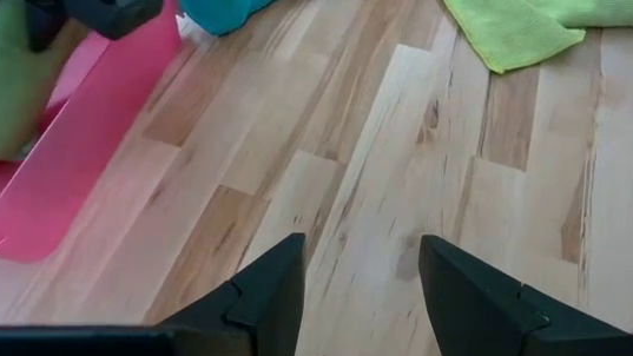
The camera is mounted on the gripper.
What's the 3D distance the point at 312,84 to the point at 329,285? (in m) ~0.172m.
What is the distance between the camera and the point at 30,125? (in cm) ~28.7cm.
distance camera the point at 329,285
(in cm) ~24.9cm.
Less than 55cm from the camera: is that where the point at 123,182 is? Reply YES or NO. YES.
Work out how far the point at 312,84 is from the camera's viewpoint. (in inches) ~13.0in.
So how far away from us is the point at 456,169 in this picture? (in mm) ~286mm.
